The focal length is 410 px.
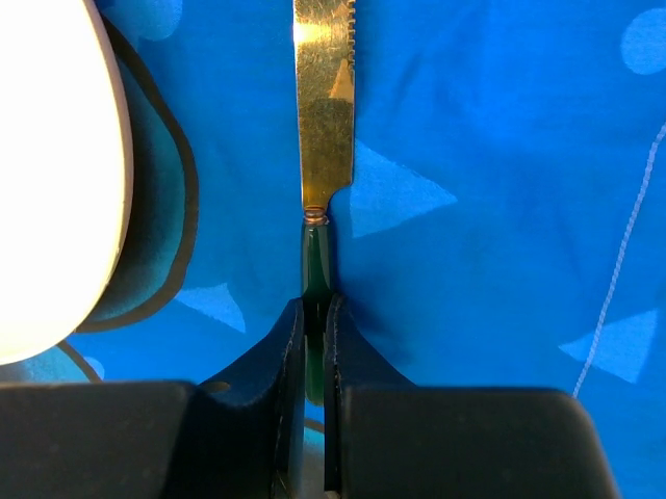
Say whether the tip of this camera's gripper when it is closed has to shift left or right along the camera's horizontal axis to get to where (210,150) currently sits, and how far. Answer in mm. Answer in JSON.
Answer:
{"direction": "left", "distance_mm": 37}

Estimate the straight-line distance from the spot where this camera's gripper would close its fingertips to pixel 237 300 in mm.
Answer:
37

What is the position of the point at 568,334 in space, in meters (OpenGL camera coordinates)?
(0.085, -0.030, -0.148)

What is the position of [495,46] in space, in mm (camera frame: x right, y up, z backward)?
(45, 58, -114)

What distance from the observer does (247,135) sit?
0.443ft

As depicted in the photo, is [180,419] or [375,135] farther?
[375,135]

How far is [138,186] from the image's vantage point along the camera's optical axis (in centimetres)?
14.9

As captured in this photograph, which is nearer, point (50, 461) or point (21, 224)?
point (50, 461)

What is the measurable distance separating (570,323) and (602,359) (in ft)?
0.066

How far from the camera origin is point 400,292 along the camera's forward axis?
0.151 m

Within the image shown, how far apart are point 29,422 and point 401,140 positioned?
11.6cm

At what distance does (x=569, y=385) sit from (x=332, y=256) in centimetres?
10.5

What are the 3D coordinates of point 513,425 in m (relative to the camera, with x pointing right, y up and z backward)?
(0.014, -0.013, -0.032)

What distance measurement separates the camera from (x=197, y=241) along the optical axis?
0.510 feet

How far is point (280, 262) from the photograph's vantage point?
0.154m

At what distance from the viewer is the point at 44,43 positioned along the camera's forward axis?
0.128m

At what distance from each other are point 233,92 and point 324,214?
0.158ft

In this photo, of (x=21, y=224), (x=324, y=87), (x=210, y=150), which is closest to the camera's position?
(x=324, y=87)

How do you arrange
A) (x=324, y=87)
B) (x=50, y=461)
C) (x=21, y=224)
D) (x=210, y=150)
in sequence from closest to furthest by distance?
1. (x=50, y=461)
2. (x=324, y=87)
3. (x=210, y=150)
4. (x=21, y=224)

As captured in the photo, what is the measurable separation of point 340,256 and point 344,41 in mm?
69

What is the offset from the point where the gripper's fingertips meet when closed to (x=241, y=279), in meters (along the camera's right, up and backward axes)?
(-0.031, 0.009, -0.010)

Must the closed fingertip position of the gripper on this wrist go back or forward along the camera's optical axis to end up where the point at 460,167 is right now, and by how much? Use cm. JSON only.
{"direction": "back", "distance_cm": 2.0}

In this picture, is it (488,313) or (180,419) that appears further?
(488,313)

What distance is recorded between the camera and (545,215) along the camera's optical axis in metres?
0.131

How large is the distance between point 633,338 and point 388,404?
0.152 meters

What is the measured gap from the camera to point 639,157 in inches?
4.72

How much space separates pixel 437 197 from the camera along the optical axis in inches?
5.28
